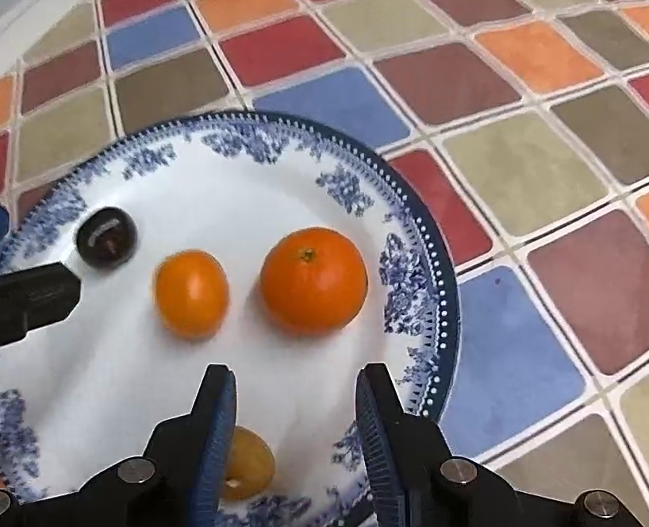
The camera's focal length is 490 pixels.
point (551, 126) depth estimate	24.2 centimetres
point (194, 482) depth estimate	7.6 centimetres
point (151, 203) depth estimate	22.9 centimetres
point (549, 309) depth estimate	19.2 centimetres
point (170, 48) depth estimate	30.4 centimetres
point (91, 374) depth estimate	18.8 centimetres
